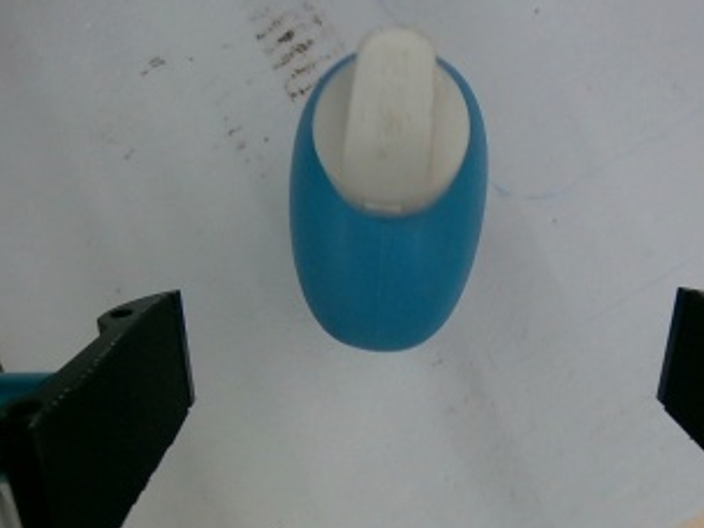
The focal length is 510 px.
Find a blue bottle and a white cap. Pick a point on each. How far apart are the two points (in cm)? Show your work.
Blue bottle: pixel (390, 156), depth: about 9.7 cm
White cap: pixel (392, 114), depth: about 9.4 cm
Gap in the image plane: about 0.7 cm
Depth gap = 9.7 - 9.4 = 0.3 cm
Distance = sqrt(gap in the image plane^2 + depth gap^2) = sqrt(0.7^2 + 0.3^2) = 0.8 cm
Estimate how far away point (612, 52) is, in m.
0.300
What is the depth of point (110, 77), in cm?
30.5
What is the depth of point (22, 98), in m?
0.306
